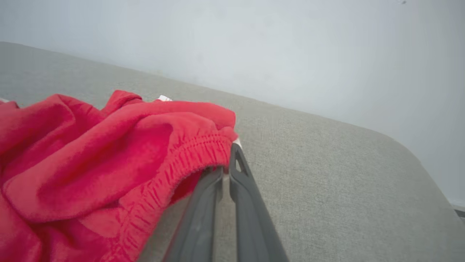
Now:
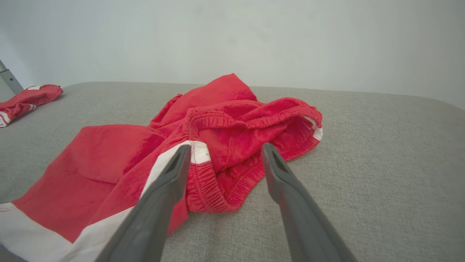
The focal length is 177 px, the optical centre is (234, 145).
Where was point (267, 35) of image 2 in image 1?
[231, 28]
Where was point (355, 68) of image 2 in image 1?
[320, 86]
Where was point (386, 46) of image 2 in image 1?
[354, 68]
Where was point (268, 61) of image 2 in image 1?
[229, 59]
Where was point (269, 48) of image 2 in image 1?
[231, 43]
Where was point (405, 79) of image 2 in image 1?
[365, 106]
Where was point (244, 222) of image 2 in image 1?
out of view
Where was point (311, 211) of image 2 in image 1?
on the gripper
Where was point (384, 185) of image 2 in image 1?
out of view
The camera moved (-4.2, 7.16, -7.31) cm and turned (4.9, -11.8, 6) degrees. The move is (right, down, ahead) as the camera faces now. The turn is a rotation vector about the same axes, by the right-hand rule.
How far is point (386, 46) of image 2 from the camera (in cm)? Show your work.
In image 1: (354, 68)
Lens distortion: too large to triangulate
Depth ≈ 42.8 cm
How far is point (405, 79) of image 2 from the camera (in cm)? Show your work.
In image 1: (365, 106)
Lens distortion: too large to triangulate
Depth ≈ 45.8 cm
